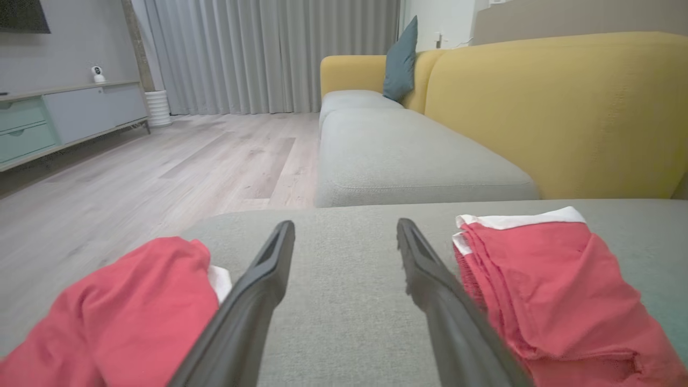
[request] how far apart the pale wooden floor near x=162, y=172 and the blue-green pillow near x=400, y=59
Roughly is fine.
[reply] 1.72 m
[request] Guess how far the low cabinet near x=64, y=117 is from the lens. Roughly is fine.
[reply] 1.68 m
[request] Would the blue-green pillow near x=400, y=59 be more than 0.86 m from the camera in this shot?
[reply] Yep
[request] Are the camera and the pale wooden floor near x=162, y=172 separated by more than 3 m?
[reply] Nope
